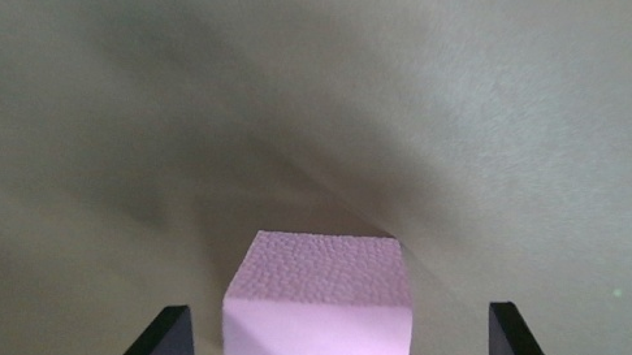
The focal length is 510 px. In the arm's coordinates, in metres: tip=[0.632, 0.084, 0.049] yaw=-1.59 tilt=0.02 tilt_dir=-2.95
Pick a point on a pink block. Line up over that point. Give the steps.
Pink block: at (319, 321)
Where the gripper would land: (341, 310)
Offset right in the image ≈ -0.008 m
Offset up in the image ≈ -0.002 m
Image right, in the arm's axes = (cos(yaw), sin(yaw)) = (cos(-1.59), sin(-1.59)) = (-0.019, -1.000)
Image up, in the arm's axes = (-sin(yaw), cos(yaw)) = (1.000, -0.019)
Move = offset right × image right + offset up × image up = -0.008 × (-0.019, -1.000) + (-0.002) × (1.000, -0.019) = (-0.002, 0.008) m
Goal = tip + move = (0.632, 0.084) + (-0.002, 0.008) = (0.630, 0.092) m
Distance to move = √((-0.002)² + 0.008²) = 0.008 m
Already lined up (within 0.02 m)? 0.008 < 0.02, so yes
